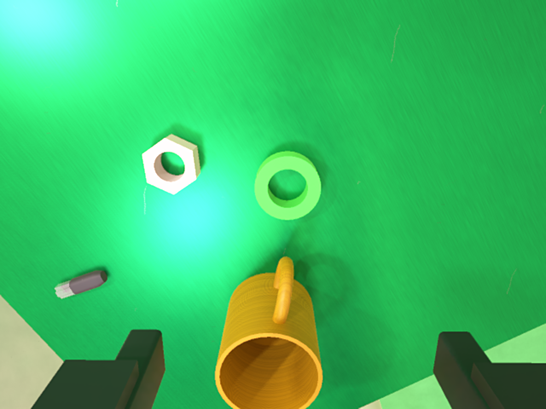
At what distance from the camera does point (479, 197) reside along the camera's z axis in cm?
34.1

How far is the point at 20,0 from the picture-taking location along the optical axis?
297mm

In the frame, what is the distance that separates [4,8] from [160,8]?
0.376ft

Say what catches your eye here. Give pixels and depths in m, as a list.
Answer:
- mug (270, 359): 0.369 m
- nut (164, 176): 0.325 m
- plug (81, 284): 0.358 m

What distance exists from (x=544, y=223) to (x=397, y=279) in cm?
13.2

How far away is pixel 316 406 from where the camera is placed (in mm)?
415

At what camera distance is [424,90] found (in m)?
0.314

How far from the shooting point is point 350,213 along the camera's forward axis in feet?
1.139

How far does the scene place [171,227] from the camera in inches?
13.91

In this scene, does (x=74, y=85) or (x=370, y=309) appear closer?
(x=74, y=85)

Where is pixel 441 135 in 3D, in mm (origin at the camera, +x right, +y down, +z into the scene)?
(134, -55, 325)

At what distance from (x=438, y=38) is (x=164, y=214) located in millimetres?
256

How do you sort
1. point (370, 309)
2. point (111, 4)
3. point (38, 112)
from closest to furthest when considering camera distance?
point (111, 4) < point (38, 112) < point (370, 309)

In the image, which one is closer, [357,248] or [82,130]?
[82,130]

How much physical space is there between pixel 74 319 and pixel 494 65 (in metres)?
0.420

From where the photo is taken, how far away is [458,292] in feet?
1.216

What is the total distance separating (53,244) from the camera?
359mm

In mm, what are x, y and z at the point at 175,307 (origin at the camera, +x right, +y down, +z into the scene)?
(-91, 95, 379)
